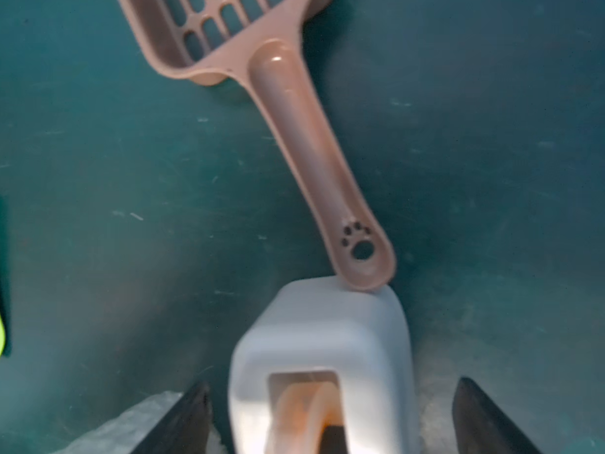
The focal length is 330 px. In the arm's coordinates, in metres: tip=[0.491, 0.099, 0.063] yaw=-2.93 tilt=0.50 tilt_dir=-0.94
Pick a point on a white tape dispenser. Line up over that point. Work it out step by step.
White tape dispenser: pixel (326, 338)
Spot straight below the gripper: (325, 410)
Offset right in the image ≈ 0.000 m
Offset up in the image ≈ 0.020 m
Image right, in the arm's axes = (cos(yaw), sin(yaw)) = (cos(-2.93), sin(-2.93)) = (-0.978, -0.210)
Image up, in the arm's axes = (-sin(yaw), cos(yaw)) = (0.210, -0.978)
Move = offset right · image right + offset up · image up = 0.000 · (-0.978, -0.210) + 0.020 · (0.210, -0.978) = (0.004, -0.020) m
New position = tip + move = (0.491, 0.099) + (0.004, -0.020) = (0.495, 0.079) m
Distance to move = √(0.004² + (-0.020)²) = 0.02040 m
Lined up already (within 0.02 m)? 0.02040 ≥ 0.02, so no
